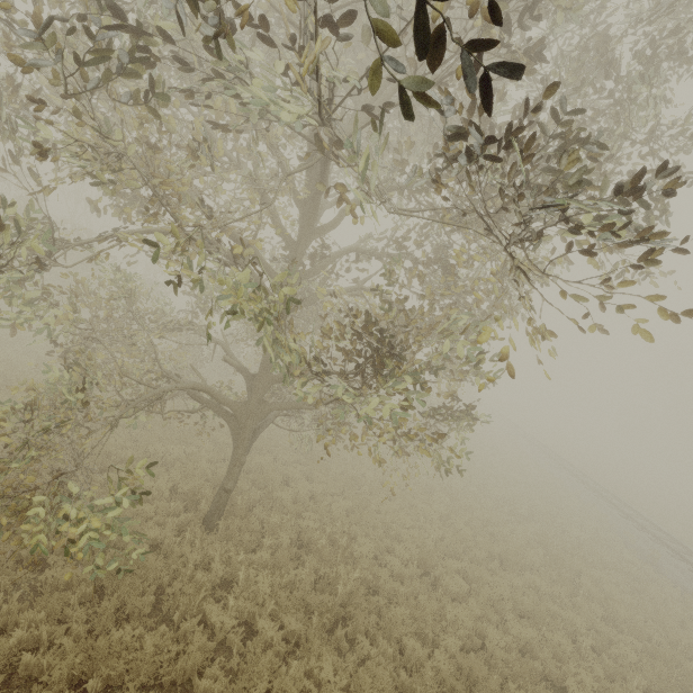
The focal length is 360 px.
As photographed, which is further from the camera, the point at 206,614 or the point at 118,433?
the point at 118,433

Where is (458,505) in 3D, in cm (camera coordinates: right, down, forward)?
(470, 673, 1513)

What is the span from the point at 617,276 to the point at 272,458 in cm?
1210

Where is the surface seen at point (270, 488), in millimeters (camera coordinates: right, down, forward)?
(-2334, 4369, 10912)

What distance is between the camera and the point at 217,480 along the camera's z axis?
36.4ft

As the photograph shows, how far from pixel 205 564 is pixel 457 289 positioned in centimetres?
783

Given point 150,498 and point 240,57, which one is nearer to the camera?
point 240,57

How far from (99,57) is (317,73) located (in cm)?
203

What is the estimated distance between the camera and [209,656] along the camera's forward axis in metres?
6.01

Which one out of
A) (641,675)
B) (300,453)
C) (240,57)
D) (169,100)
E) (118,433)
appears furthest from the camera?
(300,453)

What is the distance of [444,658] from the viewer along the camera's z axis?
7.37 m

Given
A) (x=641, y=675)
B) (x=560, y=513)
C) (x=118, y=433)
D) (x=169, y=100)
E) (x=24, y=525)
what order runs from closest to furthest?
(x=169, y=100)
(x=24, y=525)
(x=641, y=675)
(x=118, y=433)
(x=560, y=513)

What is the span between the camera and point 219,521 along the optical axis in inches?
343

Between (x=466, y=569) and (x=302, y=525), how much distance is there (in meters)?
5.37

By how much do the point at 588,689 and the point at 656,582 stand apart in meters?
10.7

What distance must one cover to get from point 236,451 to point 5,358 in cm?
1258

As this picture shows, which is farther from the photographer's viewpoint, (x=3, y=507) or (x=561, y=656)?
(x=561, y=656)

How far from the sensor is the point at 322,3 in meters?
8.09

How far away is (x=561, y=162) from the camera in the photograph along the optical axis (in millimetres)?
2183

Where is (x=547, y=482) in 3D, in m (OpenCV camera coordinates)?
(13.27, 9.01, 23.86)

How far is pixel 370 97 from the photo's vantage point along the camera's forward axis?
25.6 feet

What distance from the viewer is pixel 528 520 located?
16824 mm
